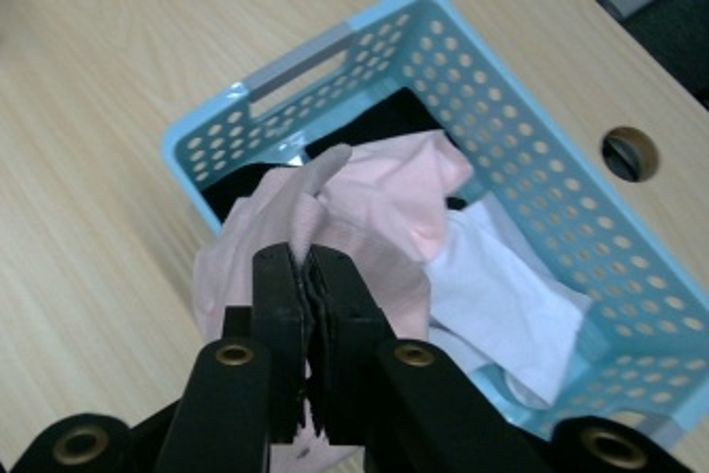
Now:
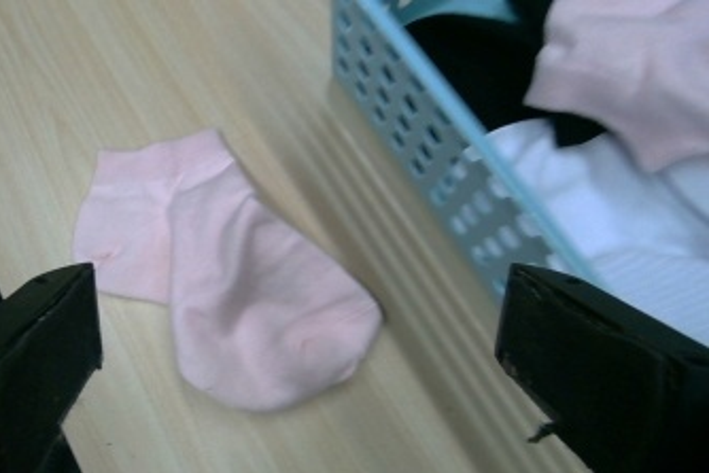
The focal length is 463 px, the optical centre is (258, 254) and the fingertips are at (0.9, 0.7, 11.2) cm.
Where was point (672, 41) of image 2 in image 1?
[380, 201]
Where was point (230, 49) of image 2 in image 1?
[118, 180]
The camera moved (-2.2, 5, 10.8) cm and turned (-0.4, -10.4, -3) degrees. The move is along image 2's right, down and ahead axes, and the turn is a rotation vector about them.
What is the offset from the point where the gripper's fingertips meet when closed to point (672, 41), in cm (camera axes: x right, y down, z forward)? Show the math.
Match in image 1: (380, 201)
Lens distortion: small
With the camera's turn undone = (380, 201) rotated by (0.4, 10.4, 3) degrees = (479, 203)
Shift in x = 479 - 672 = -193 px
Pixels from centre = 479 - 258 = 221 px
Depth = (focal length * move right - pixels from centre * move ahead) / shift = (463 * (-2.2) - 221 * 10.8) / (-193) = (-1018.6 - 2386.8) / (-193) = -3405.4 / (-193) = 17.6 cm
Right of the camera ~ 15.9 cm
Down from the camera ~ -8.2 cm
Offset = (right, down, depth) - fingertips = (15.9, -8.2, 17.6) - (0.9, 0.7, 11.2) = (15.0, -8.9, 6.4) cm
Would the fingertips close on that exact spot? no
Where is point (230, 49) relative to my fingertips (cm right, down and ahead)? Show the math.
Match in image 1: (118, 180)
Lens distortion: small
With the camera's turn undone = (118, 180) rotated by (0.4, 10.4, 3) degrees = (210, 175)
Shift in y = 175 - 49 = 126 px
Pixels from centre = 175 - 254 = -79 px
Depth = (focal length * move down - pixels from centre * move ahead) / shift = (463 * 5 - (-79) * 10.8) / 126 = (2315 - (-853.2)) / 126 = 3168.2 / 126 = 25.1 cm
Right of the camera = (x - centre x) * depth / focal length = (230 - 258) * 25.1 / 463 = -1.5 cm
Down from the camera = (y - centre y) * depth / focal length = (49 - 254) * 25.1 / 463 = -11.1 cm
Offset = (right, down, depth) - fingertips = (-1.5, -11.1, 25.1) - (0.9, 0.7, 11.2) = (-2.4, -11.8, 13.9) cm
Would the fingertips close on that exact spot? no
